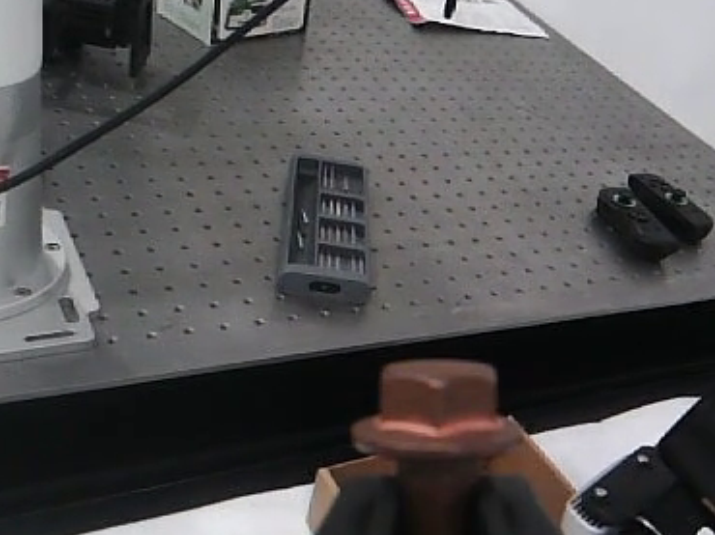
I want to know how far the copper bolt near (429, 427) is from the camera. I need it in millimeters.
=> about 107 millimeters
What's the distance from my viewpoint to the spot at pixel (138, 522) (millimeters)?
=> about 571 millimeters
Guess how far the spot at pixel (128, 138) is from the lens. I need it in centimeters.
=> about 82.0 centimeters
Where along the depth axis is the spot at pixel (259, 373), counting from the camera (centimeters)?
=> about 63.0 centimeters
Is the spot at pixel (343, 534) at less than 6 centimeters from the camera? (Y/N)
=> N
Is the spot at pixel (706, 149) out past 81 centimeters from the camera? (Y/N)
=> Y
